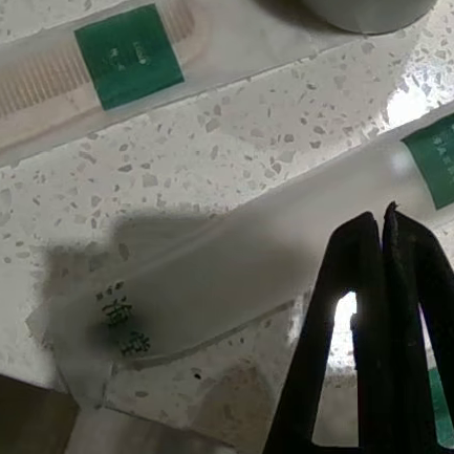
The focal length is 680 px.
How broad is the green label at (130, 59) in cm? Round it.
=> A gripper closing on the green label at (130, 59) needs an opening of about 3 centimeters.
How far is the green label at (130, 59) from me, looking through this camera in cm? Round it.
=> Relative to the camera, the green label at (130, 59) sits at a depth of 22 centimeters.
